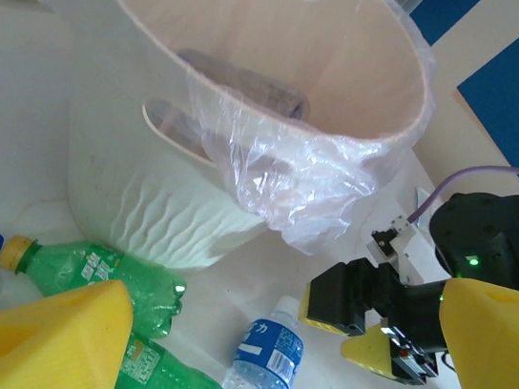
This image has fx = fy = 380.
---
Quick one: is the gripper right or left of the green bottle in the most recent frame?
right

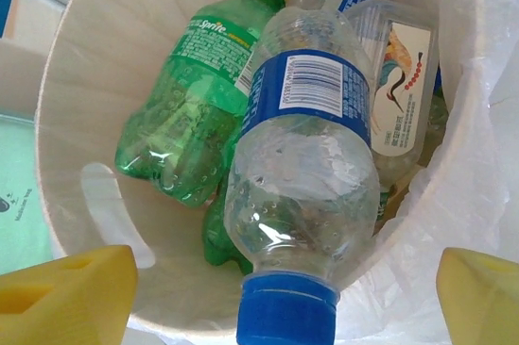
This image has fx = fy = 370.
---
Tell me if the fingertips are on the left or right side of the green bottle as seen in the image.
right

